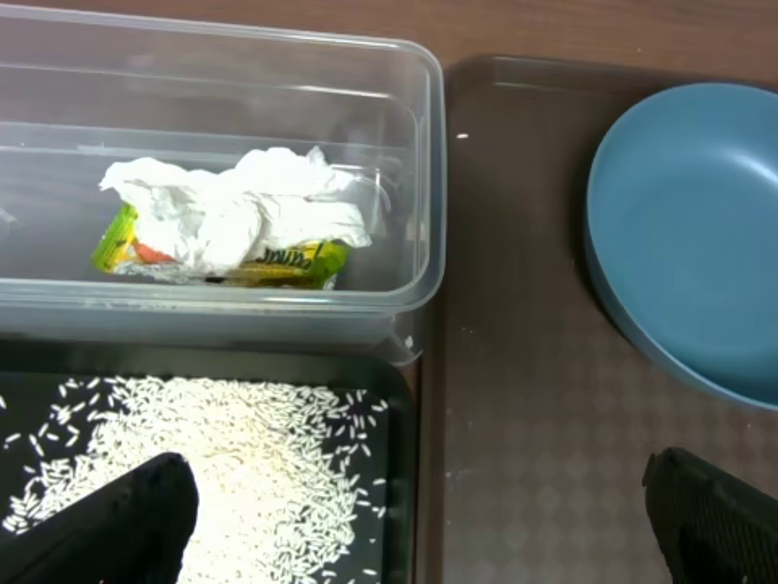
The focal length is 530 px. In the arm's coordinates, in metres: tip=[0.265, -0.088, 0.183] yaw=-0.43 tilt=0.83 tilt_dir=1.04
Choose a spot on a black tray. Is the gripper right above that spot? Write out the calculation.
Black tray: pixel (15, 370)
Going straight down, the gripper lands at: (371, 490)
Gap right in the image ≈ -0.188 m
Gap up in the image ≈ 0.055 m
Image right, in the arm's axes = (cos(yaw), sin(yaw)) = (cos(-0.43), sin(-0.43)) = (0.909, -0.417)
Image up, in the arm's axes = (-sin(yaw), cos(yaw)) = (0.417, 0.909)
Move = gap right · image right + gap up · image up = -0.188 · (0.909, -0.417) + 0.055 · (0.417, 0.909) = (-0.148, 0.128) m
Goal = tip + move = (0.265, -0.088) + (-0.148, 0.128) = (0.117, 0.040) m
Length of the move = √((-0.148)² + 0.128²) = 0.196 m
Lined up (within 0.02 m)? 0.196 ≥ 0.02, so no
